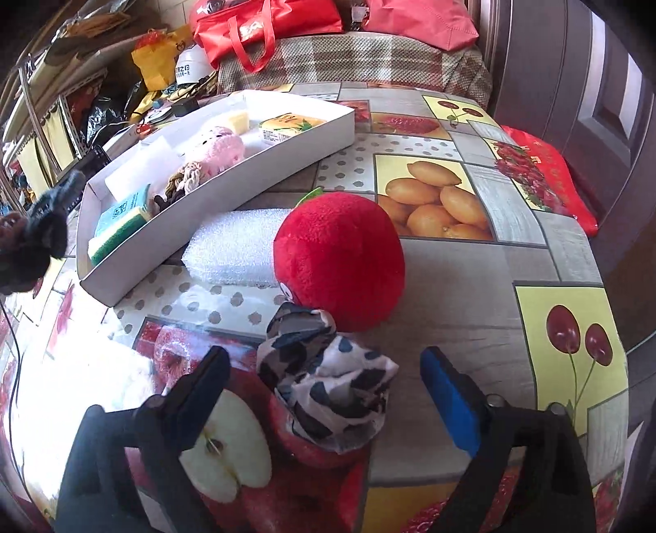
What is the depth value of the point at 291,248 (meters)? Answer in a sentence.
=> Measured from the camera, the point at 291,248 is 0.101m away.
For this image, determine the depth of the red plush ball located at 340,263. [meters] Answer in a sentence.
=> The camera depth at the red plush ball located at 340,263 is 0.096m.
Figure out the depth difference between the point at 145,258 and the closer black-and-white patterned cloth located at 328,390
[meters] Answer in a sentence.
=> The depth gap between the black-and-white patterned cloth located at 328,390 and the farther point at 145,258 is 0.087m.
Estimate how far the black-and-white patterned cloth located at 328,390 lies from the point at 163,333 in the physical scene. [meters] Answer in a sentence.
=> The vector from the point at 163,333 to the black-and-white patterned cloth located at 328,390 has a length of 0.131m.
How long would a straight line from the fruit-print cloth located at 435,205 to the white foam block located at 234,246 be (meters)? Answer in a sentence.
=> The real-world distance between the fruit-print cloth located at 435,205 and the white foam block located at 234,246 is approximately 0.159m.
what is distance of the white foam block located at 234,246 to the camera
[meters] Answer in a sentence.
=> The camera is separated from the white foam block located at 234,246 by 0.153m.
